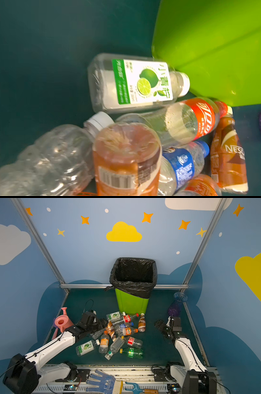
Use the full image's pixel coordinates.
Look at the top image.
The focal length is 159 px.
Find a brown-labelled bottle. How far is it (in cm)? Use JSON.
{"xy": [126, 172], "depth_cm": 11.1}
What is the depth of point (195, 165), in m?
0.23
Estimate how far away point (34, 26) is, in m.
0.18
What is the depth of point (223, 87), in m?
0.28
